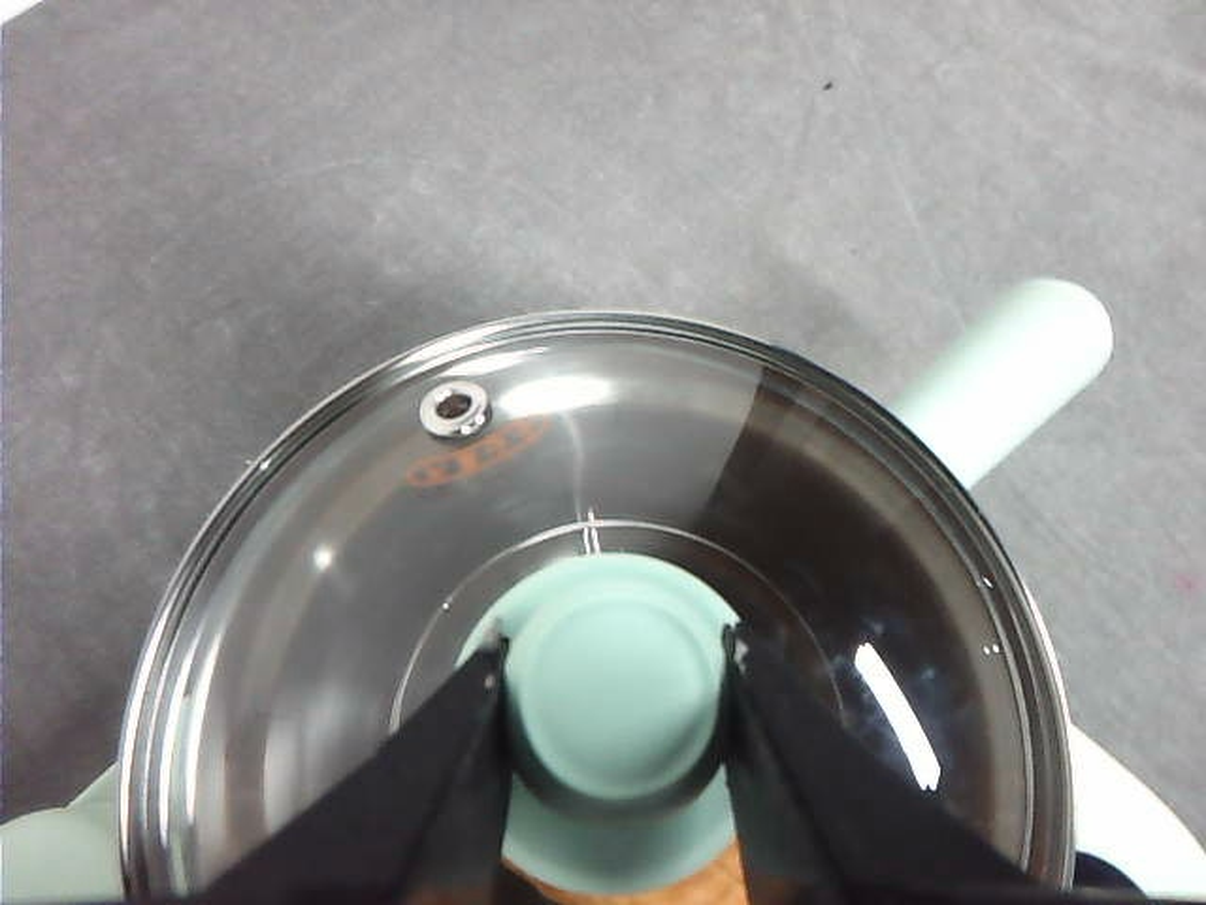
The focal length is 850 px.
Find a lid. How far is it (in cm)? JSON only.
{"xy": [428, 500], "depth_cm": 18.1}
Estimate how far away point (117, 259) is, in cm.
34.6
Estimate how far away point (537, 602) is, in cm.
12.0
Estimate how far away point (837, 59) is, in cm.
40.8
